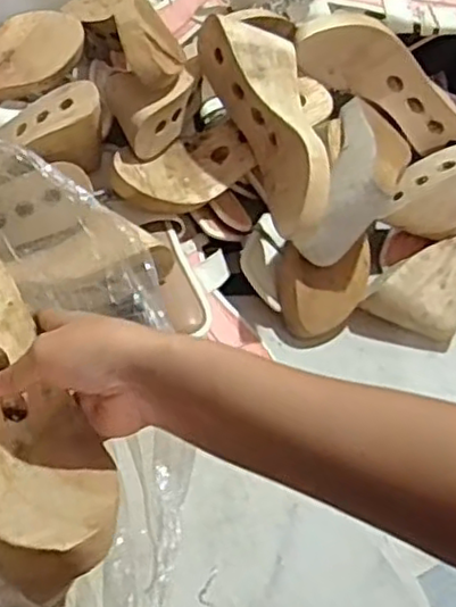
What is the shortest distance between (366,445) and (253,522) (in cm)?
27.9

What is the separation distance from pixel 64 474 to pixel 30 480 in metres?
0.018

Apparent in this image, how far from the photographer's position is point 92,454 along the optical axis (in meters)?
0.413

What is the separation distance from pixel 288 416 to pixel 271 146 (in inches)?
14.43

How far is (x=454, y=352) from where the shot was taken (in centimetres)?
73.6

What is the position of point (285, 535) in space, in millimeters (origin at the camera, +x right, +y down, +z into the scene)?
(42, 174, 606)

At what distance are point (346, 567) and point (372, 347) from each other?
208 mm

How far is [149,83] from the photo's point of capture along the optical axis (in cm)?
63.1

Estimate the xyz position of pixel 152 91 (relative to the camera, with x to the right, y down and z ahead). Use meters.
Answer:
(-0.068, -0.192, 0.640)

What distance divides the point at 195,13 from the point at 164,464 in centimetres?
55.3

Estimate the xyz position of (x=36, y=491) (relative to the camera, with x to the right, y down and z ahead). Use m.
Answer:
(-0.097, 0.092, 0.380)

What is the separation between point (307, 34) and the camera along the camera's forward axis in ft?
2.289

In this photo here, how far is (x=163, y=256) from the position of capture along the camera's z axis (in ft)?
2.109

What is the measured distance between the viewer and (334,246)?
0.669 metres

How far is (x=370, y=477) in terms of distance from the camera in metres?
0.356

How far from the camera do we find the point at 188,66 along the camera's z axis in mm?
698

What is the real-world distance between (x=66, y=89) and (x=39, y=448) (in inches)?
15.16

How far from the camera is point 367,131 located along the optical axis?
721 millimetres
